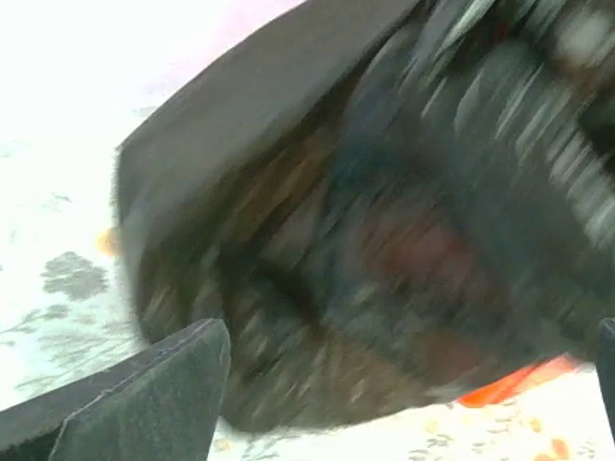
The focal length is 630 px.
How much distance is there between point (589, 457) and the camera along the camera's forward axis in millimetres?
682

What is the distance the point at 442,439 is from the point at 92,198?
18.09 inches

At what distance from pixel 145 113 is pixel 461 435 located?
0.563 m

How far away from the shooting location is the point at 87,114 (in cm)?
82.4

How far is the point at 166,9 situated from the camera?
79.1 cm

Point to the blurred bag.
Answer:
(489,151)

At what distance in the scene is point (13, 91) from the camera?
0.764 meters

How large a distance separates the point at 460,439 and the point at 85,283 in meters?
0.413

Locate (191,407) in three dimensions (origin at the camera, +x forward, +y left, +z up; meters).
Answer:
(0.129, 0.022, -0.035)

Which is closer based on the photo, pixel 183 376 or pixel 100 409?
pixel 100 409

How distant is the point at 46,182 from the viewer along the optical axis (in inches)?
28.91

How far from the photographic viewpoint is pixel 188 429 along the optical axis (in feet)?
0.419

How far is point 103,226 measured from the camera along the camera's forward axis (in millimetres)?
715

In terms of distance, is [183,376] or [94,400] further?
[183,376]

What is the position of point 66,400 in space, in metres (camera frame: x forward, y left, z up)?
(0.101, 0.035, -0.026)

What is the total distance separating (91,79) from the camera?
31.77 inches
